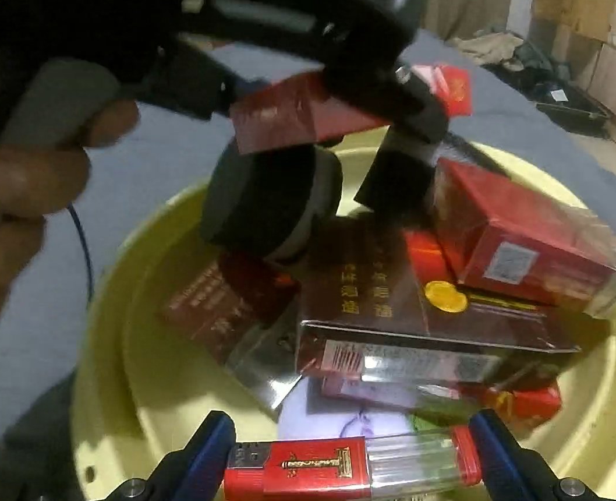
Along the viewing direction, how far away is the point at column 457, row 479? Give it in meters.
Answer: 0.089 m.
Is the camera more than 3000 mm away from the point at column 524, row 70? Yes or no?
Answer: No.
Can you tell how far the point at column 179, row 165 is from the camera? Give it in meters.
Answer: 0.283 m.
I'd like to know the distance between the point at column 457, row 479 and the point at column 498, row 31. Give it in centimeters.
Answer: 228.4 cm.
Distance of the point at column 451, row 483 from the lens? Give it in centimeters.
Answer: 8.9 cm.
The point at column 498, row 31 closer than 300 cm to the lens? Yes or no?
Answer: Yes.
